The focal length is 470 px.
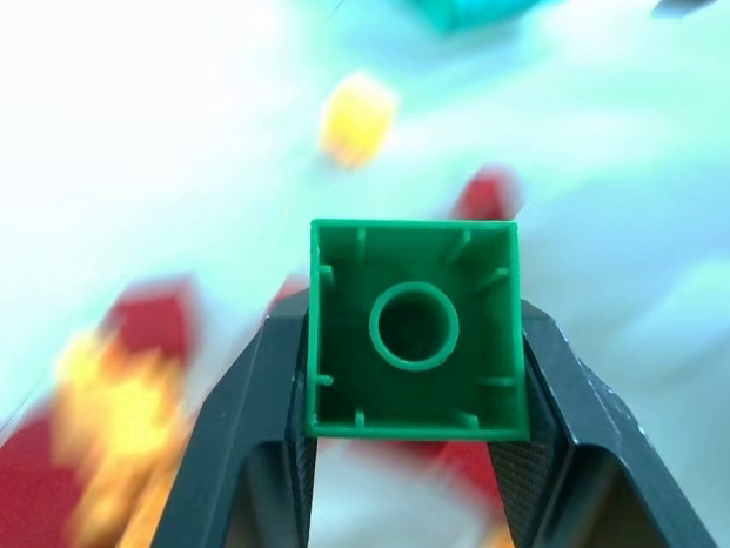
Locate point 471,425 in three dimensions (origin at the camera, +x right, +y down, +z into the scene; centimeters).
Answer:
(1.5, 2.2, 6.7)

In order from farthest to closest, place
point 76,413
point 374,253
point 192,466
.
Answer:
point 76,413
point 374,253
point 192,466

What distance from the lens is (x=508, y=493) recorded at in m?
0.073

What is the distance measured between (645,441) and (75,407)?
0.514ft

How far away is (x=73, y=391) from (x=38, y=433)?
0.015m

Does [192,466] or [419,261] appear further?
[419,261]

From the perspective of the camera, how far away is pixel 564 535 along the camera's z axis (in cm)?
6.3

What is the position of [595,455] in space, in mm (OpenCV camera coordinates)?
(29, 23, 58)

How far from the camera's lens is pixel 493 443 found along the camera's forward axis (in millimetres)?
77

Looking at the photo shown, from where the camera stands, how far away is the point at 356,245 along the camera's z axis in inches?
2.93

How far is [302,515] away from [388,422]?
18 mm

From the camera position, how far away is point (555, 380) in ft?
0.209

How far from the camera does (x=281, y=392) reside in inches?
2.45

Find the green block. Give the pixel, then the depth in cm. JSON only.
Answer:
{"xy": [414, 345], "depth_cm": 8.0}

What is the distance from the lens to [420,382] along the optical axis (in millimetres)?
75

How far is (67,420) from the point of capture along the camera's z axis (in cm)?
14.5

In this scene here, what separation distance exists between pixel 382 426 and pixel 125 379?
11.9 centimetres
